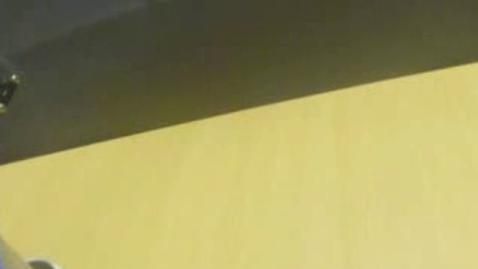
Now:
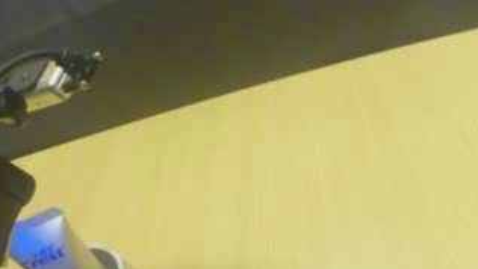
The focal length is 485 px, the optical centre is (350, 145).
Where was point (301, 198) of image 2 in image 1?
[406, 209]
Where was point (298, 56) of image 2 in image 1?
[391, 60]
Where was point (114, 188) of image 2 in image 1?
[192, 184]
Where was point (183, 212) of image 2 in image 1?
[274, 217]
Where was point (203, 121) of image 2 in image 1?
[287, 121]
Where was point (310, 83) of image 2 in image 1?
[402, 89]
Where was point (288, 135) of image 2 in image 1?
[384, 141]
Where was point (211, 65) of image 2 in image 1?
[297, 63]
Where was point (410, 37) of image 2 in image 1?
out of view
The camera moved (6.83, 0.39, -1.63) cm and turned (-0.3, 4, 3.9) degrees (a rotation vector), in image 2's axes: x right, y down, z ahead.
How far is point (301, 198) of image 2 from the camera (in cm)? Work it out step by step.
In image 1: (406, 209)
Lens distortion: too large to triangulate
Depth by eye ≈ 43.7 cm
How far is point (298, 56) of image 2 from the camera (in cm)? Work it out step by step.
In image 1: (391, 60)
Lens distortion: too large to triangulate
Depth by eye ≈ 62.1 cm
